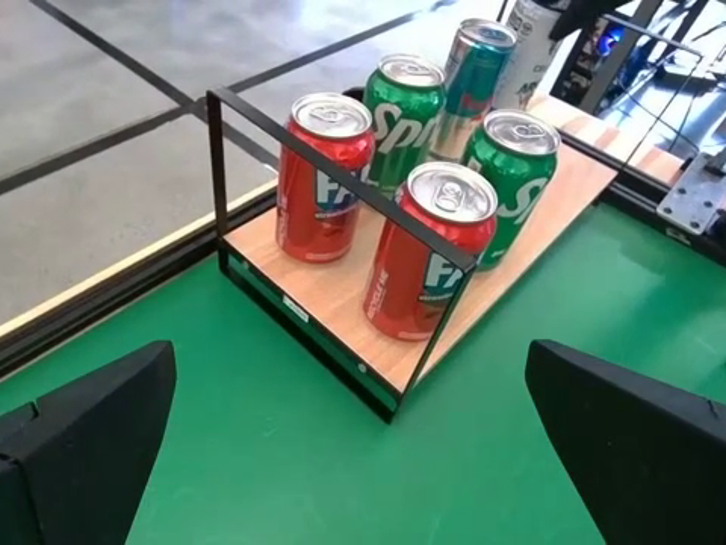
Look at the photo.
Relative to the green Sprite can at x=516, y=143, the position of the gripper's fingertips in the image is lower.
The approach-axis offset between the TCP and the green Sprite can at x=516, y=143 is 25.6 cm.
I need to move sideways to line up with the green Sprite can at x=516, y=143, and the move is 13.5 cm right.
